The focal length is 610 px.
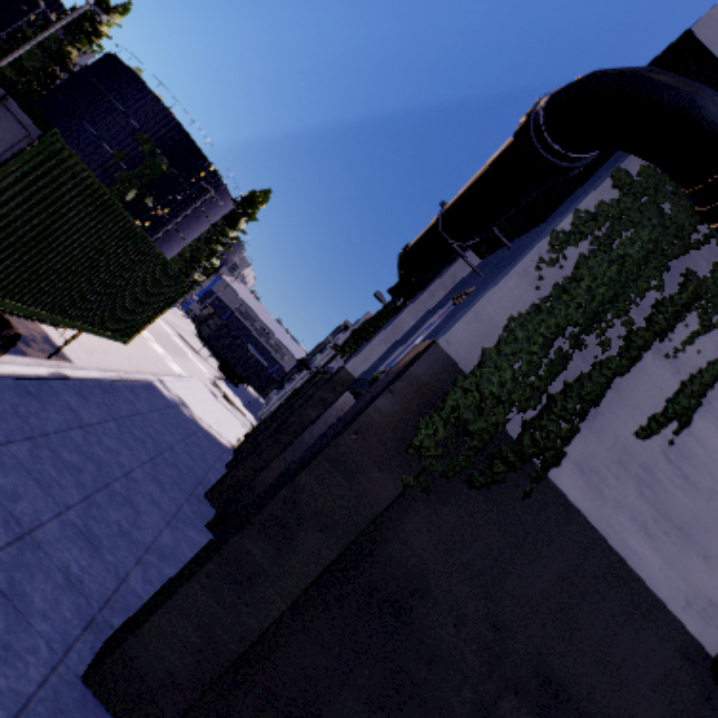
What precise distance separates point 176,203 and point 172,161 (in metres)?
3.79

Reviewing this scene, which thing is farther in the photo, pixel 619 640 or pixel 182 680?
pixel 619 640

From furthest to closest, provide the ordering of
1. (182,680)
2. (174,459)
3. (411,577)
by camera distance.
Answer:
(174,459), (411,577), (182,680)

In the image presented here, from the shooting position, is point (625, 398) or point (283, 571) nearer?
point (283, 571)

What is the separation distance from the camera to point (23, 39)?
49.8 meters

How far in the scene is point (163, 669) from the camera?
21.6 ft

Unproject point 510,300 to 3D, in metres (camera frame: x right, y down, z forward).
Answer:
(1.81, -0.73, 7.17)

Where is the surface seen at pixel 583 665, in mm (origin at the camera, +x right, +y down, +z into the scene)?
(2650, 3526, 7641)

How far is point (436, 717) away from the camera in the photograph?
740 centimetres

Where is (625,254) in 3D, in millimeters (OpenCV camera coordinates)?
(3229, -1294, 7222)

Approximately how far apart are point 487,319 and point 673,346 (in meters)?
2.75

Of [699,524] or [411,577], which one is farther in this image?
[699,524]

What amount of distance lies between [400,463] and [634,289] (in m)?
3.53

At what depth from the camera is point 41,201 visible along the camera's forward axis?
778 centimetres

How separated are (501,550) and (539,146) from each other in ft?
18.0

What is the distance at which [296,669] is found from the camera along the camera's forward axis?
7.22 meters

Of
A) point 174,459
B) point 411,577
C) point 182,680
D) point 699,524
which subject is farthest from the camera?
point 174,459

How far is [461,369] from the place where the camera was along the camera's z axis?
7.06 metres

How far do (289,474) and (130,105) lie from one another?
53.1 m

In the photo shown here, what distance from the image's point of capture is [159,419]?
1894 cm

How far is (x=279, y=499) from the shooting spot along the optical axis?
6760 millimetres

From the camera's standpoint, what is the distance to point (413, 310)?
17252 mm

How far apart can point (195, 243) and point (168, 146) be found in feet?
61.9
